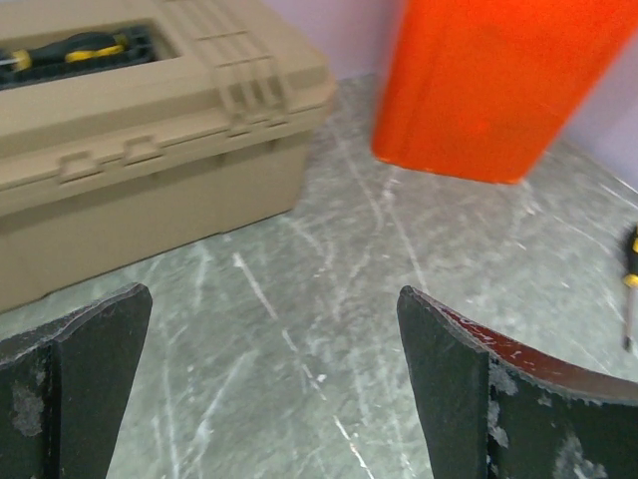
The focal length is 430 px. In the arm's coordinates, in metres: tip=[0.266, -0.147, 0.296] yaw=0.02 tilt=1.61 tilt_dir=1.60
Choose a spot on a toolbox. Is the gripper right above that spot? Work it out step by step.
Toolbox: at (43, 180)
Where the gripper would land: below the picture
Offset right in the picture ~ -0.169 m
Offset up in the picture ~ 0.155 m
Picture right, in the arm's axes = (cos(yaw), sin(yaw)) = (cos(0.02), sin(0.02)) = (1.000, 0.020)
Picture up, in the arm's axes = (-sin(yaw), cos(yaw)) = (-0.020, 1.000)
Move = offset right * picture right + offset up * picture up = -0.169 * (1.000, 0.020) + 0.155 * (-0.020, 1.000) = (-0.172, 0.152) m
New position = tip + move = (0.266, -0.147) + (-0.172, 0.152) = (0.094, 0.005) m
Length of the move = sqrt((-0.172)**2 + 0.152**2) = 0.230 m
Lined up (within 0.02 m)? 0.230 >= 0.02, so no
